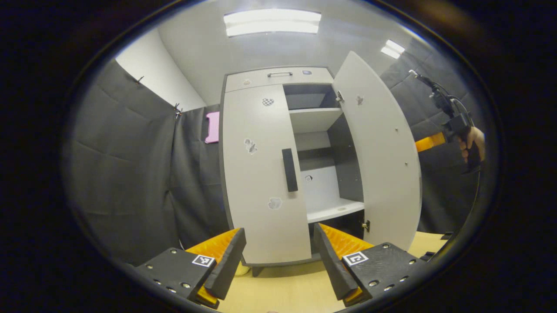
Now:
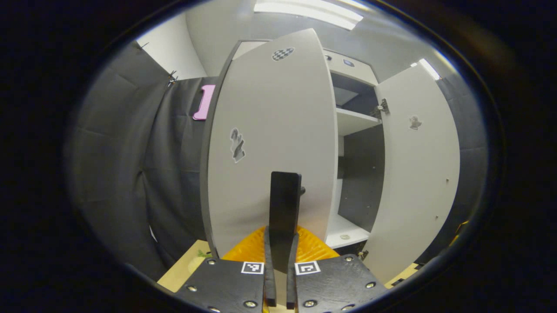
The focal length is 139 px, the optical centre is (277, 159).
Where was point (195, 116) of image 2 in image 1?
[206, 140]
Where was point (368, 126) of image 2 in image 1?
[337, 116]
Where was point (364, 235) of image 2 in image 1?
[358, 205]
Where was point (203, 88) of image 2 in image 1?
[208, 116]
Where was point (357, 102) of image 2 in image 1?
[327, 100]
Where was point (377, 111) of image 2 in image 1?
[337, 102]
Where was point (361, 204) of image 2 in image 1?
[352, 180]
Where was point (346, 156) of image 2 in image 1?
[332, 146]
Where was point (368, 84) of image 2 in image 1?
[326, 84]
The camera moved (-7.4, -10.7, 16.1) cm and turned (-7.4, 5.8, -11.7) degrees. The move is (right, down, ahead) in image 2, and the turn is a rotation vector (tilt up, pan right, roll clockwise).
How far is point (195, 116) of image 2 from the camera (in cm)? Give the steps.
Match in image 1: (206, 140)
Lens distortion: too large to triangulate
Estimated depth ≈ 79.1 cm
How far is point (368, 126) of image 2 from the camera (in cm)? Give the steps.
Match in image 1: (337, 116)
Lens distortion: too large to triangulate
Estimated depth ≈ 43.1 cm
